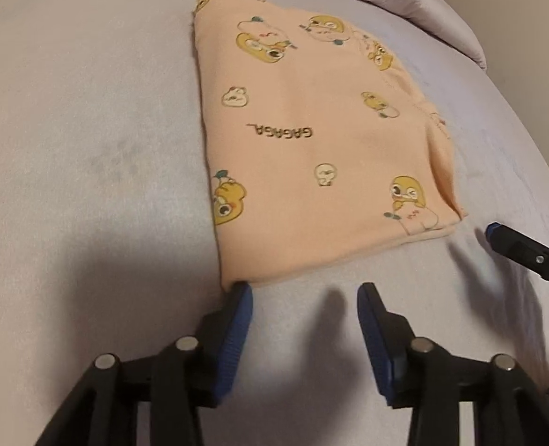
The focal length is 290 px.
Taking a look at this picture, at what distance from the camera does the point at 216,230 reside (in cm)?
13.0

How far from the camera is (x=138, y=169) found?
0.132 m

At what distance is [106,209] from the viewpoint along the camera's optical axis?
0.387 ft

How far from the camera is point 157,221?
12.5 cm

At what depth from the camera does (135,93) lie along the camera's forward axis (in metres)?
0.151

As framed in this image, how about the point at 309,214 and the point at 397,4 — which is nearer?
the point at 309,214

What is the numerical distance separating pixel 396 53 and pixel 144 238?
0.389m

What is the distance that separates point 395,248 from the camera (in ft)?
0.542

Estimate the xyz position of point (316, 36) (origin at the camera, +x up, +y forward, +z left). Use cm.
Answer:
(15.5, 20.1, -3.0)

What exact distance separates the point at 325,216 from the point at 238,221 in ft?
0.150

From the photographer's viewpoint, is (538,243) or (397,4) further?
(397,4)

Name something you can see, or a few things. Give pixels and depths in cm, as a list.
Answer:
- lilac bed sheet [73,146]: 12.3 cm
- small peach garment [317,136]: 15.5 cm

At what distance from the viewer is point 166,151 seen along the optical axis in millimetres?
142

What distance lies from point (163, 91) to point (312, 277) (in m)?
0.143

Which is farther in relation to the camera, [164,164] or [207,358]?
[164,164]

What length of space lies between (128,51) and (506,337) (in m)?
0.376

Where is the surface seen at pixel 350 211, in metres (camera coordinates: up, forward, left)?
(0.006, 0.152, -0.041)

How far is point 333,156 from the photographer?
15.6cm
